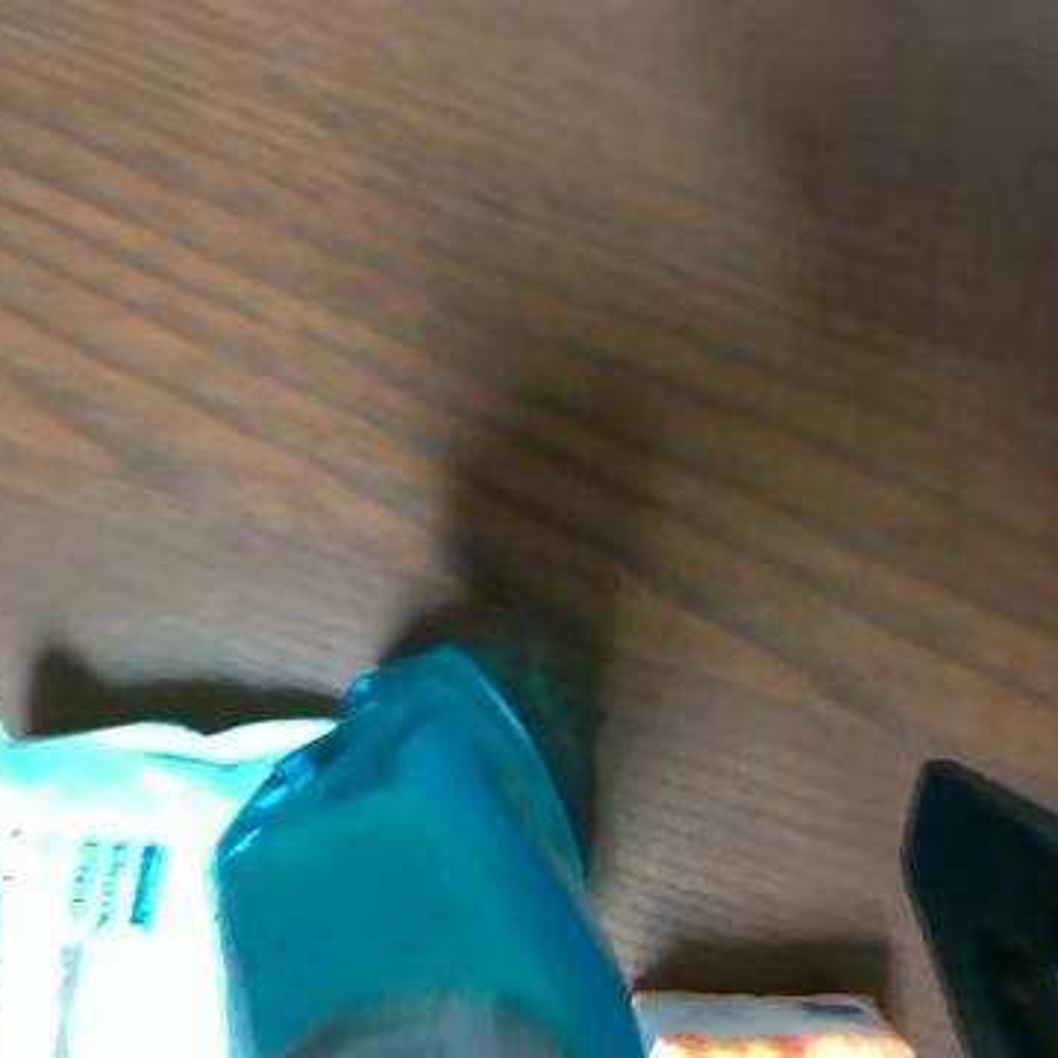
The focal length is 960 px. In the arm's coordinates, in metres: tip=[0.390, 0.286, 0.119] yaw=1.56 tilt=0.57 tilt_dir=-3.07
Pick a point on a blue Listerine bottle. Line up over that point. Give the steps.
Blue Listerine bottle: at (415, 944)
Going straight down, the gripper lands at: (415, 875)
Gap right in the picture ≈ 0.000 m
Gap up in the picture ≈ -0.004 m
Picture right, in the arm's axes = (cos(yaw), sin(yaw)) = (cos(1.56), sin(1.56)) = (0.011, 1.000)
Picture up, in the arm's axes = (-sin(yaw), cos(yaw)) = (-1.000, 0.011)
Move = gap right × picture right + gap up × picture up = 0.000 × (0.011, 1.000) + (-0.004) × (-1.000, 0.011) = (0.004, 0.000) m
Target = tip + move = (0.390, 0.286) + (0.004, 0.000) = (0.394, 0.286) m
Distance to move = √(0.004² + 0.000²) = 0.004 m
Lined up already (within 0.02 m)? 0.004 < 0.02, so yes
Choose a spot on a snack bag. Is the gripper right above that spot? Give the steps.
Snack bag: at (104, 806)
Going straight down, the gripper lands at: (415, 875)
Gap right in the picture ≈ -0.070 m
Gap up in the picture ≈ -0.010 m, ignoring height (the point only appears above the landing spot because of the viewpoint)
Picture right, in the arm's axes = (cos(yaw), sin(yaw)) = (cos(1.56), sin(1.56)) = (0.011, 1.000)
Picture up, in the arm's axes = (-sin(yaw), cos(yaw)) = (-1.000, 0.011)
Move = gap right × picture right + gap up × picture up = -0.070 × (0.011, 1.000) + (-0.010) × (-1.000, 0.011) = (0.009, -0.070) m
Target = tip + move = (0.390, 0.286) + (0.009, -0.070) = (0.399, 0.216) m
Distance to move = √(0.009² + (-0.070)²) = 0.071 m
Lined up (within 0.02 m)? 0.071 ≥ 0.02, so no
